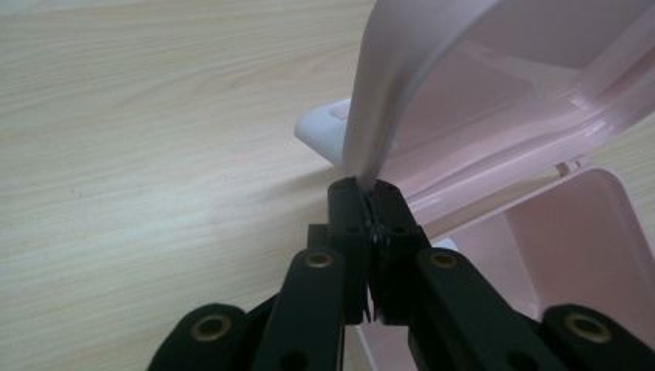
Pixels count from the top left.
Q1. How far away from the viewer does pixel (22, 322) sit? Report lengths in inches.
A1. 10.2 inches

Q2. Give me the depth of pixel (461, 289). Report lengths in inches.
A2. 2.5 inches

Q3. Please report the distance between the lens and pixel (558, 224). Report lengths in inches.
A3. 11.9 inches

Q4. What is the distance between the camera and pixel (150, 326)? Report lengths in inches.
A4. 10.9 inches

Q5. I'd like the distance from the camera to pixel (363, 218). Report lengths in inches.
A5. 3.6 inches

